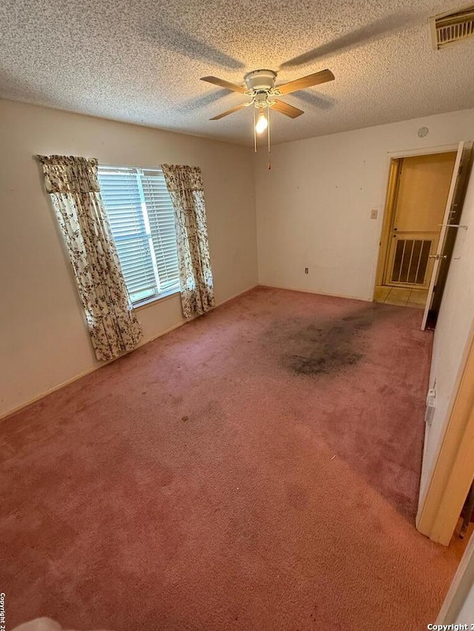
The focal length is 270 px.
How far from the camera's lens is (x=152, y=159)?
117 inches

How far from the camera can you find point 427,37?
4.46 ft

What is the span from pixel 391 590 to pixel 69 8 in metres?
2.79

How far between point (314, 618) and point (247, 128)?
13.0 ft

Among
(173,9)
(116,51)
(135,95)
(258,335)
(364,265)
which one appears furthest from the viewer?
(364,265)

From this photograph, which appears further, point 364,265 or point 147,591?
point 364,265

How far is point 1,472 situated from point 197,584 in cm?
151

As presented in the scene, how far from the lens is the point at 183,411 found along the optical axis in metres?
2.20

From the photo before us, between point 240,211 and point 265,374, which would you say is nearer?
point 265,374

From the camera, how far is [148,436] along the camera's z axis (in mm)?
2004

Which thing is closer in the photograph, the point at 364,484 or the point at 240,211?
the point at 364,484

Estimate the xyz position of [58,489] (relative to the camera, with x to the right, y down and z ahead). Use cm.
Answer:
(-109, 106, 168)

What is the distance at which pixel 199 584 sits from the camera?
1.21 m

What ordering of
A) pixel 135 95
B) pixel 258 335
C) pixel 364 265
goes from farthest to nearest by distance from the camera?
1. pixel 364 265
2. pixel 258 335
3. pixel 135 95

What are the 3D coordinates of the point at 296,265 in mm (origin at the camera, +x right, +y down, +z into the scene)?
(1044, -882, 4607)

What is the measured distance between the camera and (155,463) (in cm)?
180

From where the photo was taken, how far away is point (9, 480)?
5.78 feet

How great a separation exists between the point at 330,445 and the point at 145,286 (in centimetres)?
258

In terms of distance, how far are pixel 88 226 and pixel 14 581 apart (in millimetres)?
2378

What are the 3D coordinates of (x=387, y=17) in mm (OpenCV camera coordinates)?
(718, -1425, 1212)

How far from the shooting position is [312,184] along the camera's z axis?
3.97m

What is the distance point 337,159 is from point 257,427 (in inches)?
145

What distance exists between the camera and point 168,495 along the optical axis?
1588mm
